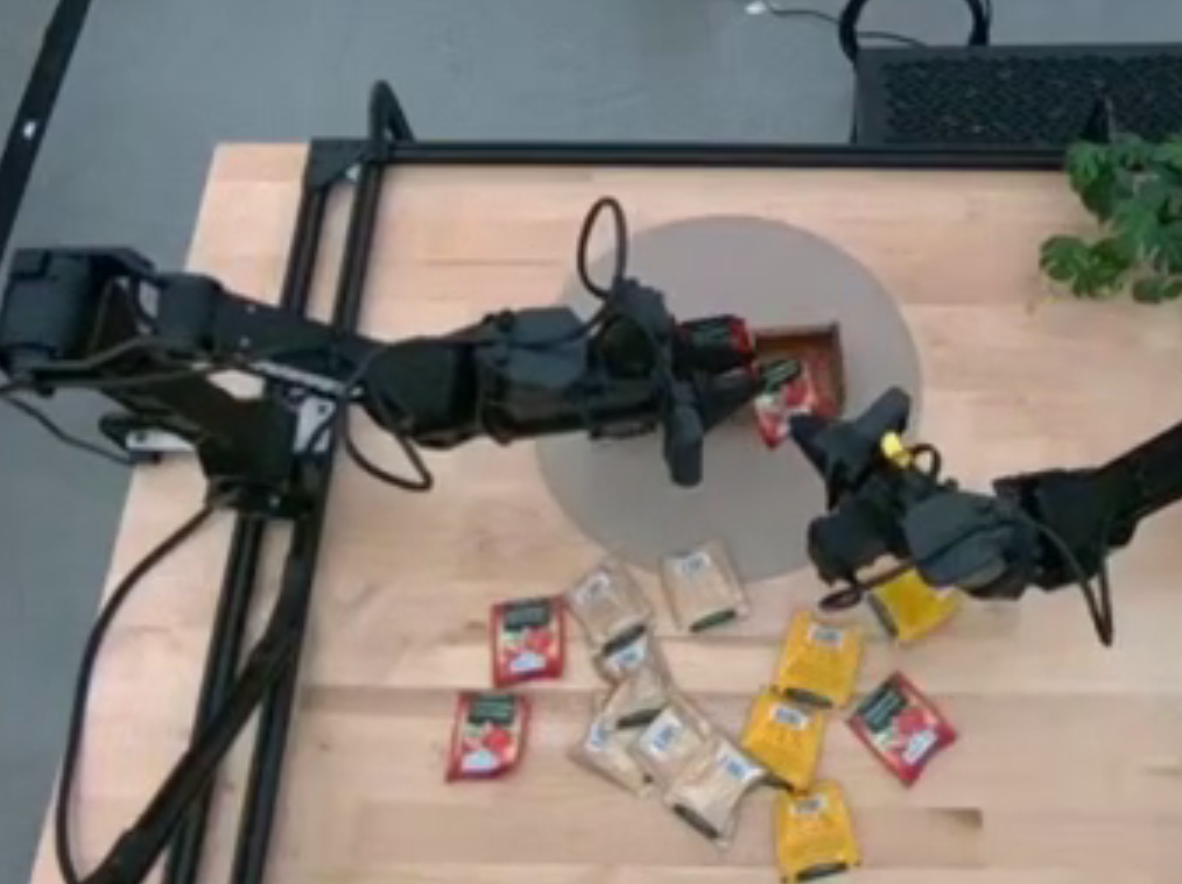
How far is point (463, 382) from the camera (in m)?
0.81
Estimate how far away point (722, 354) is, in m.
0.90
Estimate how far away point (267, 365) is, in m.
0.73
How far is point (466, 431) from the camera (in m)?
0.80
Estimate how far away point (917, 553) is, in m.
0.82
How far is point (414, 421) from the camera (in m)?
0.79
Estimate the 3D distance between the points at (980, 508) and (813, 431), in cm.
17.4
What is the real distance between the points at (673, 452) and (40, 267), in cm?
41.7
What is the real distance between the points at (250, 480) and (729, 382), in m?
0.40
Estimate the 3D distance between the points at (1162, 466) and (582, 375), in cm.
41.2
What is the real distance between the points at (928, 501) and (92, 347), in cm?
56.8
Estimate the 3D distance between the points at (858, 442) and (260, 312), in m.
0.41
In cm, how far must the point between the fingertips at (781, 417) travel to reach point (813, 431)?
3.5
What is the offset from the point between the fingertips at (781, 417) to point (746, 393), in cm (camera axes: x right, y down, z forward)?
-2.8, -2.1, -2.7
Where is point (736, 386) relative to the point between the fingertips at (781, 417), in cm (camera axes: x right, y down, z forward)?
-3.6, -2.8, -3.7
